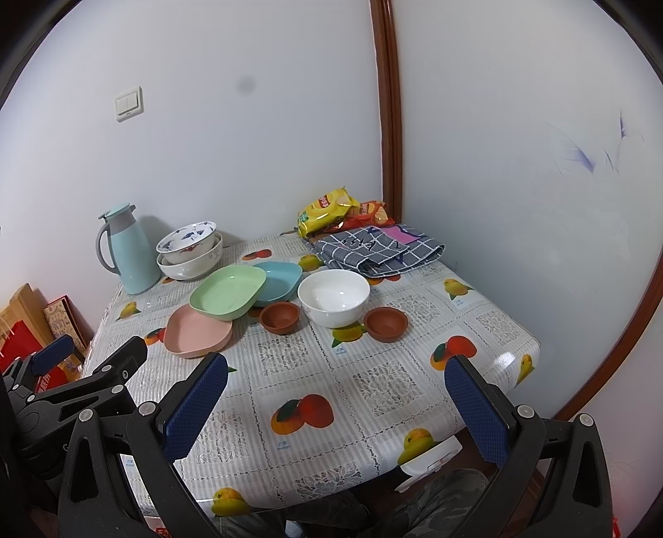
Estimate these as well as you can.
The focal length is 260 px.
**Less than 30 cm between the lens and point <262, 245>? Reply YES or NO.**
NO.

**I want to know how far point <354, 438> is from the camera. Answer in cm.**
About 27 cm.

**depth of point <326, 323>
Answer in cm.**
About 41 cm.

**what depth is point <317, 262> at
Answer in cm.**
About 62 cm.

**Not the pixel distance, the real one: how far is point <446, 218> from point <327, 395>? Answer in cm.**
About 60 cm.

